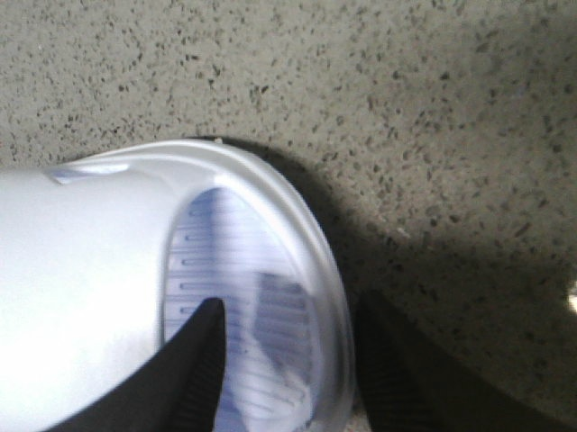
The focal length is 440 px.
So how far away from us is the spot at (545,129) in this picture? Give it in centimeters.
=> The camera is 11.6 cm from the spot at (545,129).
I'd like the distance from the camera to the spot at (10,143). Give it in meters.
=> Approximately 0.213 m.
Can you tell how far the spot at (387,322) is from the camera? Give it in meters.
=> Roughly 0.093 m.
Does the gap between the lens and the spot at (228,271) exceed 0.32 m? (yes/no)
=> no
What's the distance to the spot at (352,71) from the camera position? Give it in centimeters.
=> The spot at (352,71) sits about 13.9 cm away.
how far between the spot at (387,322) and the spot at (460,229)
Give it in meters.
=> approx 0.045 m
